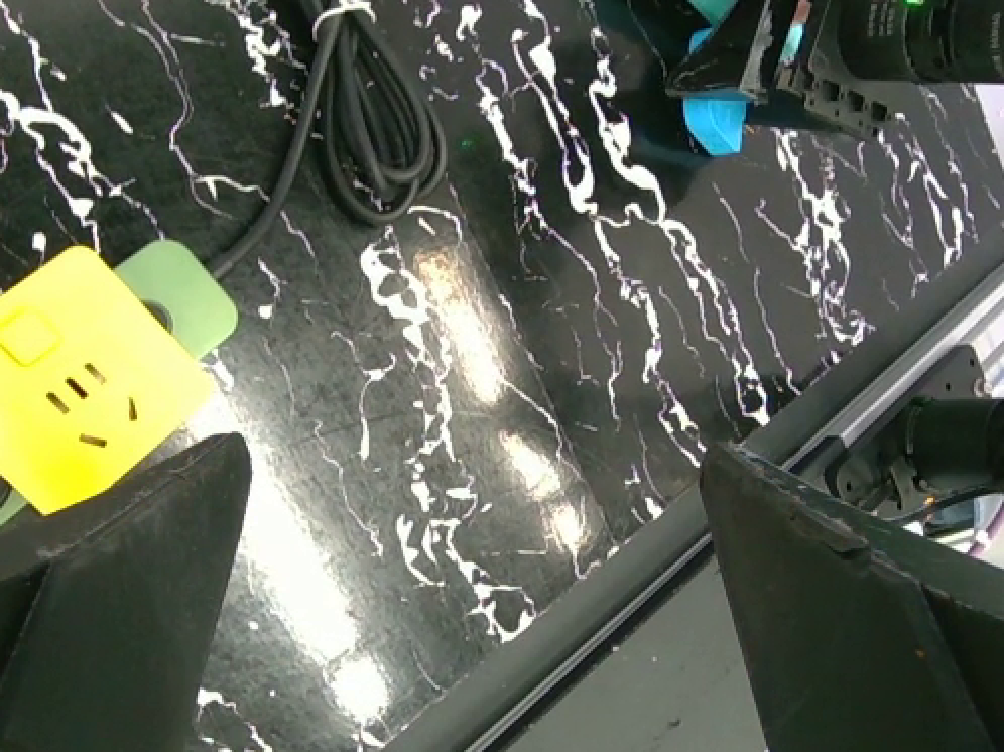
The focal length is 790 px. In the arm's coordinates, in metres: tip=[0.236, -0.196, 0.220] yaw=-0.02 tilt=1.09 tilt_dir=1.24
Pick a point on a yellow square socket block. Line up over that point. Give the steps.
Yellow square socket block: at (61, 382)
Spot straight below the gripper: (229, 463)
Offset right in the picture ≈ -0.067 m
Offset up in the picture ≈ 0.022 m
Picture right, in the arm's axes = (cos(yaw), sin(yaw)) = (cos(-0.02), sin(-0.02)) = (1.000, -0.020)
Picture up, in the arm's axes = (-sin(yaw), cos(yaw)) = (0.020, 1.000)
Move = offset right × picture right + offset up × picture up = -0.067 × (1.000, -0.020) + 0.022 × (0.020, 1.000) = (-0.067, 0.023) m
New position = tip + move = (0.236, -0.196) + (-0.067, 0.023) = (0.169, -0.173) m
Distance to move = √((-0.067)² + 0.023²) = 0.071 m
Lined up to begin with (within 0.02 m)? 0.071 ≥ 0.02, so no
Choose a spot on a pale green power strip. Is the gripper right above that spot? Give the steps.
Pale green power strip: at (168, 279)
Spot straight below the gripper: (229, 463)
Offset right in the picture ≈ -0.032 m
Offset up in the picture ≈ 0.068 m
Picture right, in the arm's axes = (cos(yaw), sin(yaw)) = (cos(-0.02), sin(-0.02)) = (1.000, -0.020)
Picture up, in the arm's axes = (-sin(yaw), cos(yaw)) = (0.020, 1.000)
Move = offset right × picture right + offset up × picture up = -0.032 × (1.000, -0.020) + 0.068 × (0.020, 1.000) = (-0.031, 0.069) m
New position = tip + move = (0.236, -0.196) + (-0.031, 0.069) = (0.205, -0.127) m
Distance to move = √((-0.031)² + 0.069²) = 0.076 m
Lined up (within 0.02 m)? 0.076 ≥ 0.02, so no
